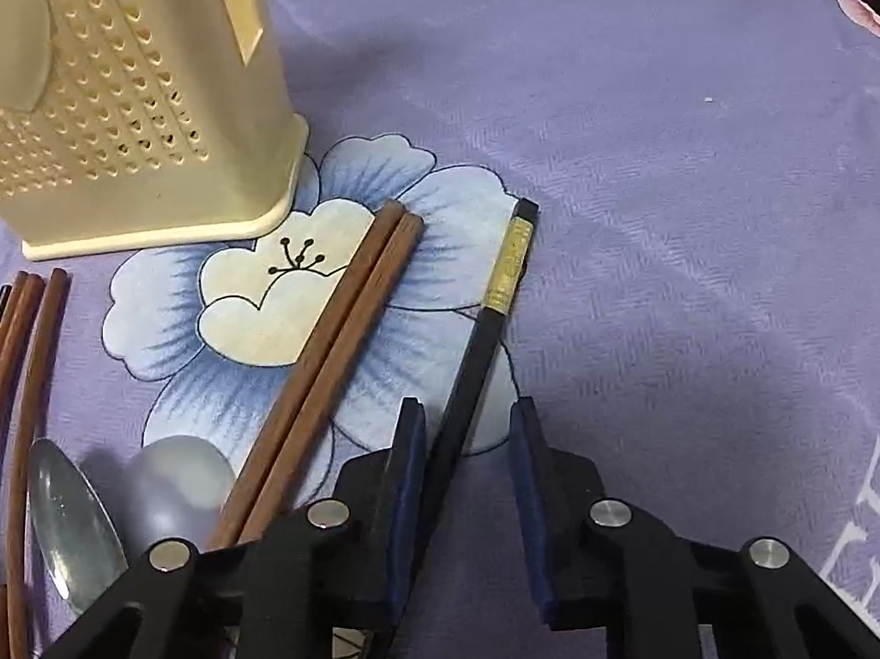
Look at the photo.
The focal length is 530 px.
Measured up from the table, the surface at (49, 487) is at 2.1 centimeters.
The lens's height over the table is 12.6 centimeters.
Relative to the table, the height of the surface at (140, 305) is 0.0 centimeters.
